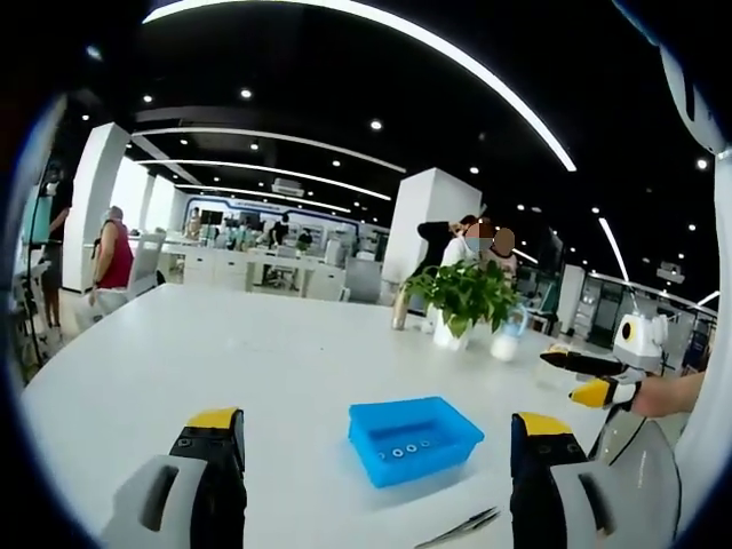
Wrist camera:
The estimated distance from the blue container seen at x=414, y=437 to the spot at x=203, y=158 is 203 in.
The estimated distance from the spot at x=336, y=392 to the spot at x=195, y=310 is 22 in.
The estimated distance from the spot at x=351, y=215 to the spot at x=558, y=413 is 195 in.
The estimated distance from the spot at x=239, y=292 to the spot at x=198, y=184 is 213 in.
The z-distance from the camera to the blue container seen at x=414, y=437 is 13 in.
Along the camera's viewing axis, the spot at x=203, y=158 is 119 in out.
